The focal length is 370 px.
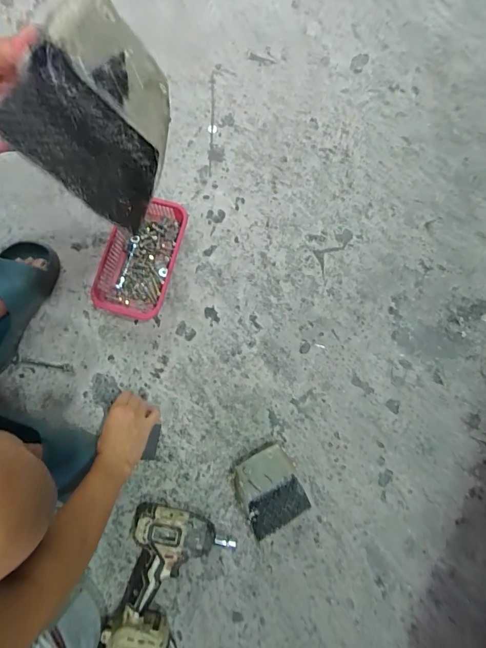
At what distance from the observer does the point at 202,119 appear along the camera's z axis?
0.801 meters

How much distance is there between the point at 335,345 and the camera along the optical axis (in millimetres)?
710

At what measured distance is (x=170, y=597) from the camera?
630mm

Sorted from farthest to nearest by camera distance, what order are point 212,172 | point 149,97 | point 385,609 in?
point 212,172 → point 385,609 → point 149,97

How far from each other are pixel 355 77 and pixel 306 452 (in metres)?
0.809

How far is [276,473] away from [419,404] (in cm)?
30.2

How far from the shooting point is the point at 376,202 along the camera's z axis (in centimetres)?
76.6

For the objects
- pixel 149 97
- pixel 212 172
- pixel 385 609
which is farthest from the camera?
pixel 212 172

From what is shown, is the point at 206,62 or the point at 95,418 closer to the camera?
the point at 95,418

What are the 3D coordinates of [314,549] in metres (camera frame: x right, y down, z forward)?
(0.125, 0.394, 0.645)

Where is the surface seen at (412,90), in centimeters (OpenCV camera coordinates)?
(37.4, -51.5, 81.6)

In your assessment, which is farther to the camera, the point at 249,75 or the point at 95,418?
the point at 249,75

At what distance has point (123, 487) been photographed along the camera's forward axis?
666 millimetres

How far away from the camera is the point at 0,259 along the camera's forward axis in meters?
0.689

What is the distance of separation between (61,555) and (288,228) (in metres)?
0.639

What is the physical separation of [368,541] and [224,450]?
0.975 ft

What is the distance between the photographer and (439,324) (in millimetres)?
715

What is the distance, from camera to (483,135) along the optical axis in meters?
0.795

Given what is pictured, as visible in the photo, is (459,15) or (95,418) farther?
(459,15)

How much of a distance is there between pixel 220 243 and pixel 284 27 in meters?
0.540

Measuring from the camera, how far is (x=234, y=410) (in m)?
0.691

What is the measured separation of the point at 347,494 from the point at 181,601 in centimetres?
33.6

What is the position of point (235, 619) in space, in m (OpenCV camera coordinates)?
(-0.013, 0.496, 0.623)
